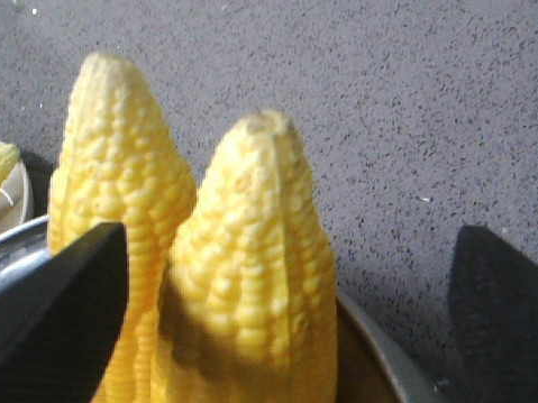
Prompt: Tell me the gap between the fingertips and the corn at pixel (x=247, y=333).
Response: about 1.8 cm

